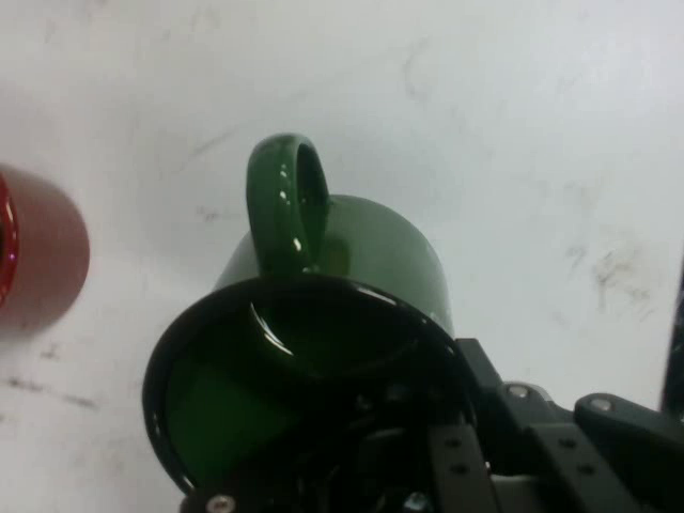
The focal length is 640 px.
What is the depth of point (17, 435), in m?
0.338
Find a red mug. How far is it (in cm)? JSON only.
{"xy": [37, 262], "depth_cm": 28.6}
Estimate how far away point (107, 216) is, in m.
0.344
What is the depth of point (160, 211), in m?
0.344
